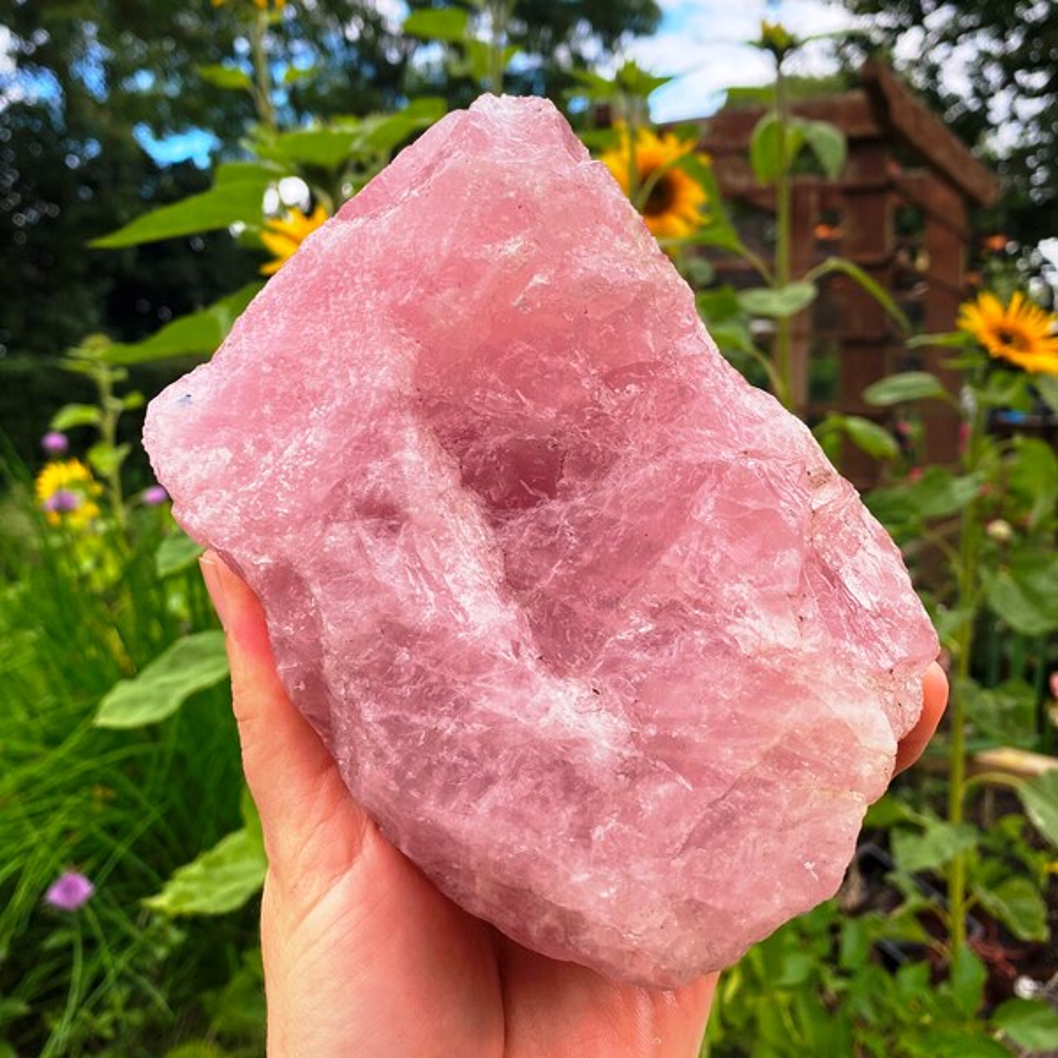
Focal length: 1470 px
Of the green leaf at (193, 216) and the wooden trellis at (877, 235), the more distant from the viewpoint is the wooden trellis.
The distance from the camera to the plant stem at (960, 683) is 1.63m.
